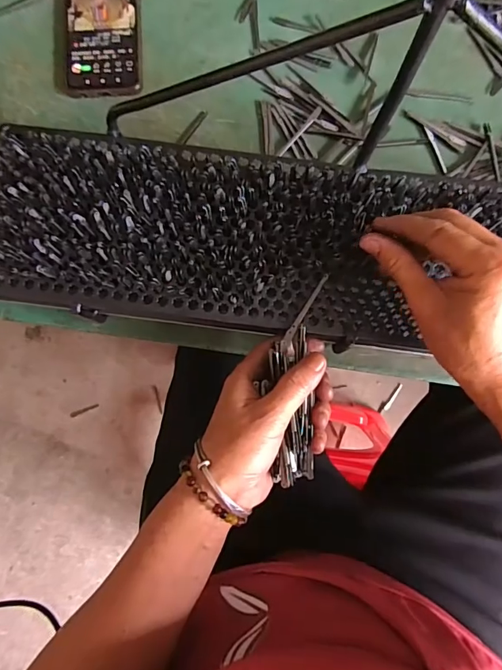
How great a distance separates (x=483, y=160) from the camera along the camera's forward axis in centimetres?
39.8

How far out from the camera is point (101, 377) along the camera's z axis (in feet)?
3.278

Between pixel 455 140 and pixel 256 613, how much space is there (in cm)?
45.3

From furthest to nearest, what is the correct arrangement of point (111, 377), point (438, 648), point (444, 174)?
1. point (111, 377)
2. point (444, 174)
3. point (438, 648)

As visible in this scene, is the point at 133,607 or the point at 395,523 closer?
the point at 133,607

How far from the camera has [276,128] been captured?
41.1 cm

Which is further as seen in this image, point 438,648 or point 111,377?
point 111,377

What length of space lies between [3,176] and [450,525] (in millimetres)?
493

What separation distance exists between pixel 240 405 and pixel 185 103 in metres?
0.316

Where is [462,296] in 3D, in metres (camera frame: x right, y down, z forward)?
(0.123, -0.023, 0.241)

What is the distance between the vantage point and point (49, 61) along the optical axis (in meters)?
0.428

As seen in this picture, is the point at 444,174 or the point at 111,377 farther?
the point at 111,377

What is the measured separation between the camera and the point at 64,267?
333mm

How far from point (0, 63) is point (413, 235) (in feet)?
1.492

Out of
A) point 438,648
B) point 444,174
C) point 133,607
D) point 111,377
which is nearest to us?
point 133,607

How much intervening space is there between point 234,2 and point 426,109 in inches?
9.10

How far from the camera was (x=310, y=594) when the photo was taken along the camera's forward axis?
12.99 inches

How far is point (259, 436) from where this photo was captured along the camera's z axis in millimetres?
275

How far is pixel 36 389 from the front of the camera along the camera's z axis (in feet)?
3.340

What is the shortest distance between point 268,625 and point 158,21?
0.557m

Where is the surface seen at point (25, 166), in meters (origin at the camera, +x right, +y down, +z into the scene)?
(-0.175, -0.132, 0.329)

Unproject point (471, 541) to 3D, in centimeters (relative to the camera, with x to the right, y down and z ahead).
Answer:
(20.7, 19.3, 40.0)

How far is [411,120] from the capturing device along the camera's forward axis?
0.405m
